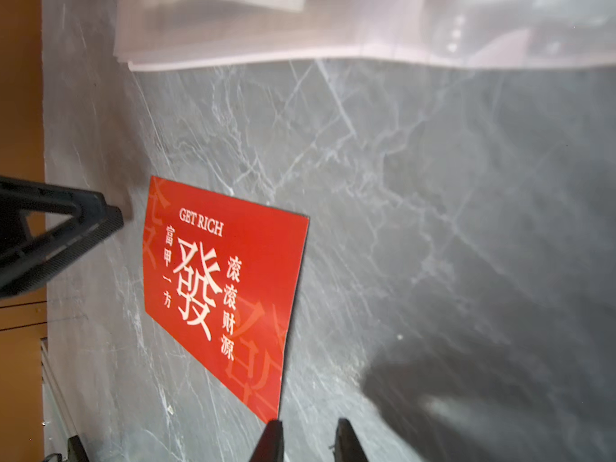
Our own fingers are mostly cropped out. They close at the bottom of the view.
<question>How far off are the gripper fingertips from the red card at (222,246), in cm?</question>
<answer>9.6</answer>
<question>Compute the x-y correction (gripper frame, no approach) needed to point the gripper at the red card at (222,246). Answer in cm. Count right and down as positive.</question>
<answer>[-4.5, -2.6]</answer>
